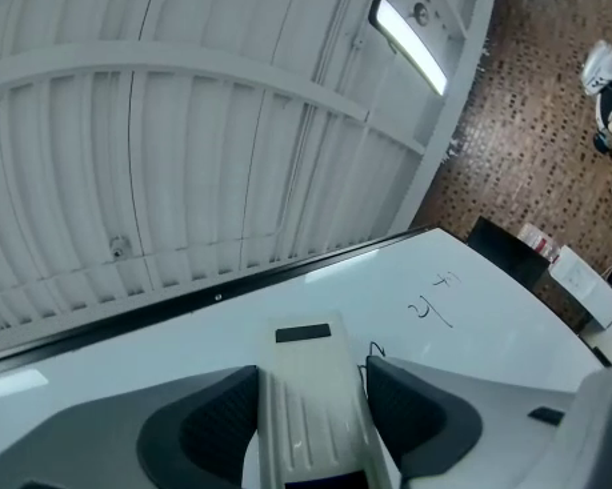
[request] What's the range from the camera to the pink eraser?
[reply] Not visible.
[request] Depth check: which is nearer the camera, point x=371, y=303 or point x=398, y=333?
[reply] Point x=398, y=333.
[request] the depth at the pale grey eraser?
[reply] 6.1cm.
